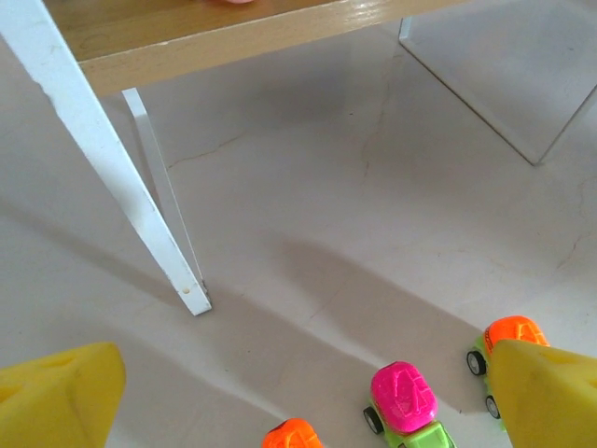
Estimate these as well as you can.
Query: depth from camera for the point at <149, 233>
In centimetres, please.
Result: 15.2 cm
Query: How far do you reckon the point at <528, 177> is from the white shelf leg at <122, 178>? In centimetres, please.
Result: 29.1 cm
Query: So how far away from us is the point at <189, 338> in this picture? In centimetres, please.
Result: 21.7 cm
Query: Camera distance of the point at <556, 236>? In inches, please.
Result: 10.1 in
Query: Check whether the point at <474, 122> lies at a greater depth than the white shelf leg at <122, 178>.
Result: Yes
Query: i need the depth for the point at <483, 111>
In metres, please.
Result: 0.329 m
